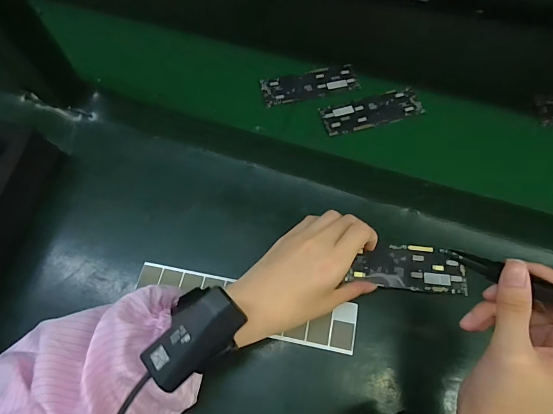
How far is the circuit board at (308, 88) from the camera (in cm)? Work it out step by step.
Edges: (262, 94), (355, 74)
Physical span ≈ 12.3 cm
Span in pixels = √((355 − 262)² + (94 − 74)²) = 95 px
Focal length ≈ 360 px
Distance from the camera = focal length × physical span ÷ span in pixels = 360 × 12.3 ÷ 95 = 46.6 cm
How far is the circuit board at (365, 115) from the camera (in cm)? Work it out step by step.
Edges: (322, 124), (418, 99)
Physical span ≈ 12.1 cm
Span in pixels = √((418 − 322)² + (124 − 99)²) = 99 px
Distance from the camera = focal length × physical span ÷ span in pixels = 360 × 12.1 ÷ 99 = 44.0 cm
